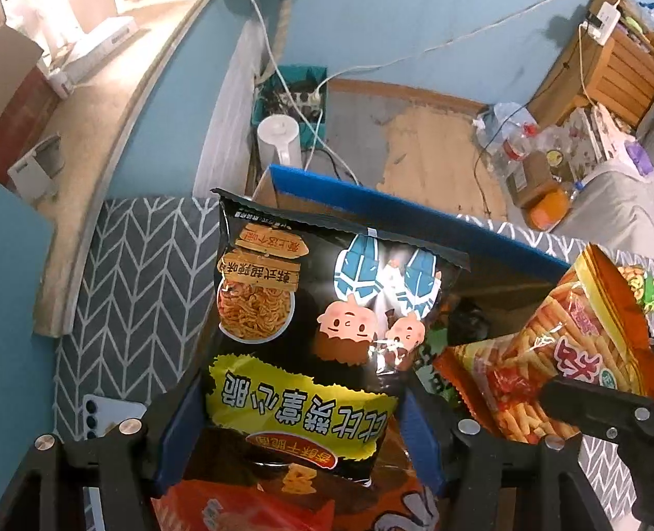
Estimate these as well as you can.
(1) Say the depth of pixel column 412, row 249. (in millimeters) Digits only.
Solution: 99
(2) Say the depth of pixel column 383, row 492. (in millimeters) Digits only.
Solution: 134
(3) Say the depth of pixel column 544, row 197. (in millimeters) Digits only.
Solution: 972
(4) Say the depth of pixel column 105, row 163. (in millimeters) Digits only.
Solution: 250
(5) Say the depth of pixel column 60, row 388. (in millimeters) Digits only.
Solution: 206
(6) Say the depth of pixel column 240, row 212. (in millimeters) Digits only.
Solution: 100
